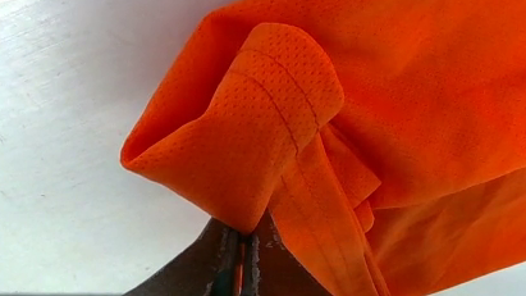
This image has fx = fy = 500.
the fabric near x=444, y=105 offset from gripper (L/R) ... right 0.063 m
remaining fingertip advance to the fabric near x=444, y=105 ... 0.035 m
